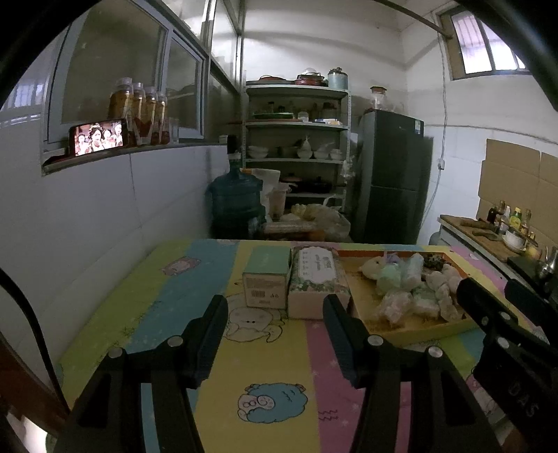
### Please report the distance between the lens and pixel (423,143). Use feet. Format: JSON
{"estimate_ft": 5}

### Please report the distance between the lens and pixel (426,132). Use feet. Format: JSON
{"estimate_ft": 5}

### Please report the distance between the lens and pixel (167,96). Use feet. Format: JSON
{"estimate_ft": 2}

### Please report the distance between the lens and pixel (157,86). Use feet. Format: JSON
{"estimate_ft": 2}

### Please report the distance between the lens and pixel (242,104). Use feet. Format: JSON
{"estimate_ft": 6}

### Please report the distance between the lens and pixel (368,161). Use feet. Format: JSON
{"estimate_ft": 6}

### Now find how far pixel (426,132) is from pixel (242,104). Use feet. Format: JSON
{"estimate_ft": 6}

